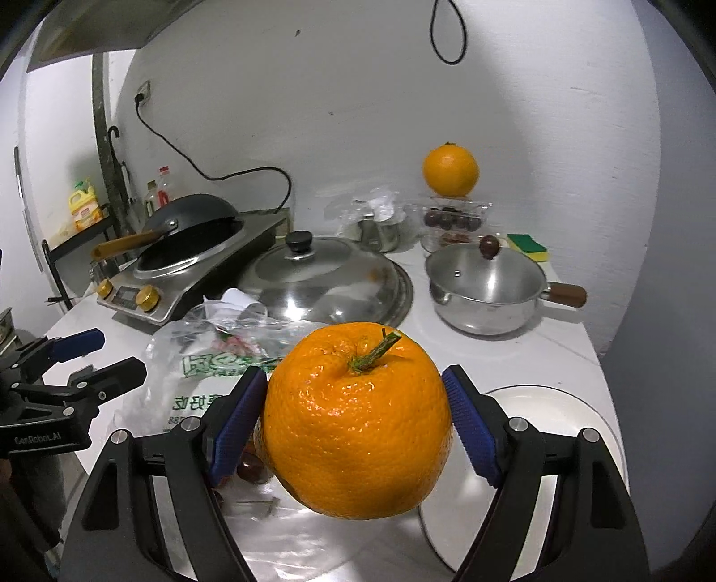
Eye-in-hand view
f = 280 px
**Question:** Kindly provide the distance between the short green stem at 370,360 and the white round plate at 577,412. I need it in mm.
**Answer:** 234

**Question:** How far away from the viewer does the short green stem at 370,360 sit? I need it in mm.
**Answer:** 93

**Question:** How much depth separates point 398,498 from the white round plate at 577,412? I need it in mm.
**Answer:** 97

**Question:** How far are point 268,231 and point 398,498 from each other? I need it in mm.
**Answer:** 552

